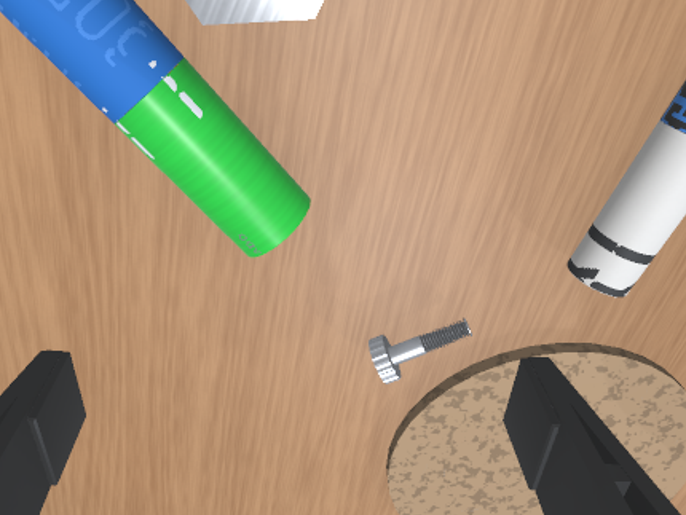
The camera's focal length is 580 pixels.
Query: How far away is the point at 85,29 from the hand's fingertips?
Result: 68 millimetres
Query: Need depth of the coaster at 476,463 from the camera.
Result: 170 millimetres
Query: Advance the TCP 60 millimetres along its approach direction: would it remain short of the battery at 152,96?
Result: No
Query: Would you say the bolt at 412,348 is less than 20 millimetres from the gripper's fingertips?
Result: No
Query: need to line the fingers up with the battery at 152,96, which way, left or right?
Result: Left
